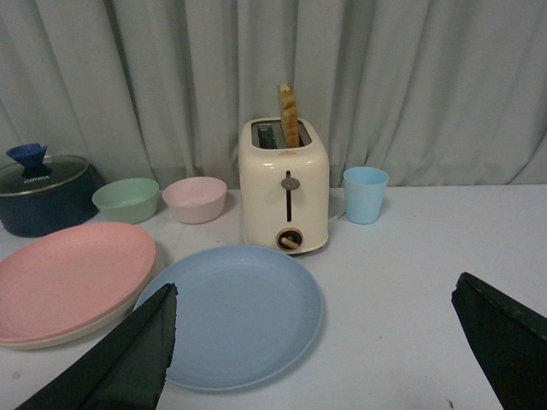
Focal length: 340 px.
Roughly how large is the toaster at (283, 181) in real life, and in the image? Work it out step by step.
Physical size ≈ 18.8 cm
Edge pixels: (283, 134), (283, 252)
Apparent size = 252 − 134 = 118 px
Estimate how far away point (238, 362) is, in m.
0.363
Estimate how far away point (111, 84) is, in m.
0.585
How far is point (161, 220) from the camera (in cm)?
62.9
